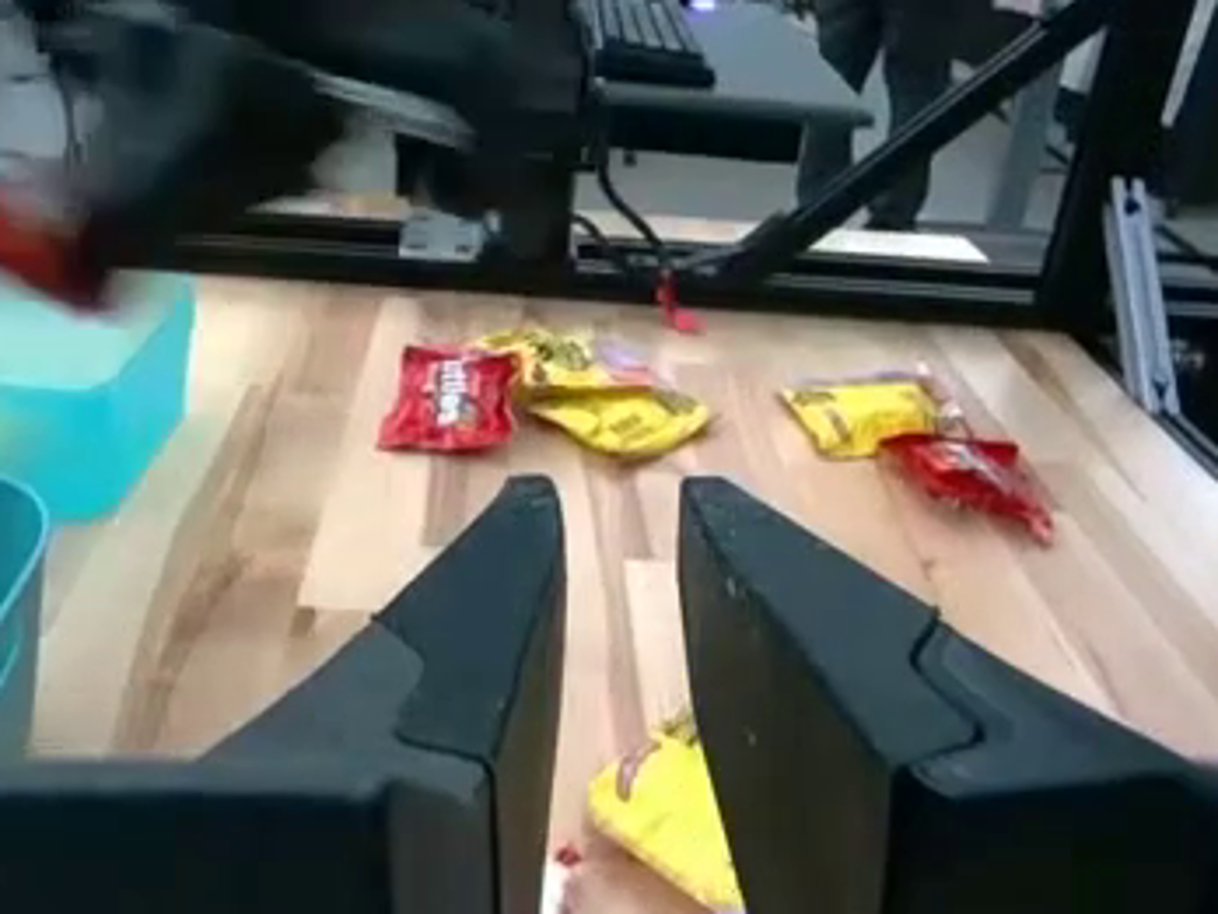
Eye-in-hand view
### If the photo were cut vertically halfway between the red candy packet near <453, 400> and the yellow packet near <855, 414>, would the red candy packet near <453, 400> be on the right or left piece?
left

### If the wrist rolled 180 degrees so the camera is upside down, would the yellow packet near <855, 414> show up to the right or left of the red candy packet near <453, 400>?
left

